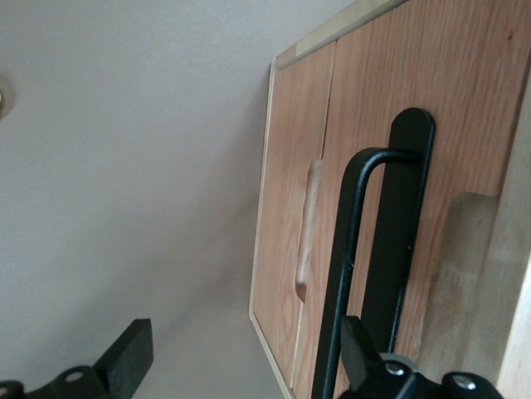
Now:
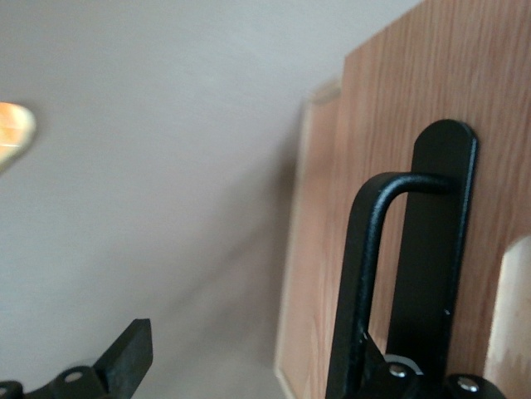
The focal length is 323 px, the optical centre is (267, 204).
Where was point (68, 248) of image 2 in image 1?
[51, 212]
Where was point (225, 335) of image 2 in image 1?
[203, 285]
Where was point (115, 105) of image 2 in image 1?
[83, 74]
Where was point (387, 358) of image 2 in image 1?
on the gripper
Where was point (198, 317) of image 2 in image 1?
[178, 270]
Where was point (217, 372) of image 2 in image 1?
[198, 317]
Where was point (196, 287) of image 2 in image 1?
[174, 244]
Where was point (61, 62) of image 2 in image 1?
[23, 29]
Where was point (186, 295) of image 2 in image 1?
[165, 251]
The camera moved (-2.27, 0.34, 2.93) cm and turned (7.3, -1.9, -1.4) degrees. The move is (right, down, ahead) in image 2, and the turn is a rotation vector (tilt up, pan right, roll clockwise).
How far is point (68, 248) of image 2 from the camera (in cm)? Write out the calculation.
Match in image 1: (51, 212)
Lens distortion: small
Corrected for the turn = (51, 212) rotated by (-7.3, 1.9, 1.4) degrees = (63, 248)
Parallax in x = 63 − 68 = -5 px, too small to triangulate
Depth by eye ≈ 32.2 cm
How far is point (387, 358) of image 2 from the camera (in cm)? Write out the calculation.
Match in image 1: it moves with the camera, so can't triangulate
Depth by eye ≈ 13.1 cm
